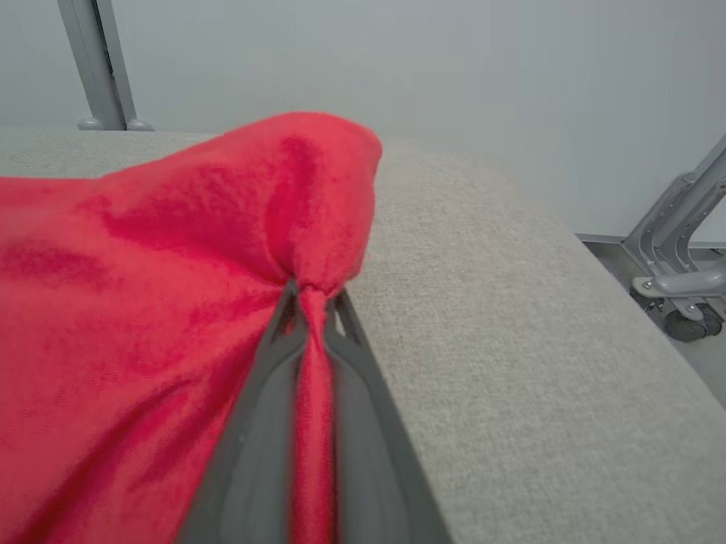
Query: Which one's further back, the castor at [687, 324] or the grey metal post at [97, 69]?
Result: castor
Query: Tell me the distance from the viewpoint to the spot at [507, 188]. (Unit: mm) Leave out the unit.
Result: 306
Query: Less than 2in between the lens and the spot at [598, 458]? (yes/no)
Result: no
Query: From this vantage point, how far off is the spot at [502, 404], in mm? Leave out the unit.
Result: 158
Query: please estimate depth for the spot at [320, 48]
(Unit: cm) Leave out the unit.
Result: 49.0
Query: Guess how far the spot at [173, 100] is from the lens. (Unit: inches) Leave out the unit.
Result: 19.6
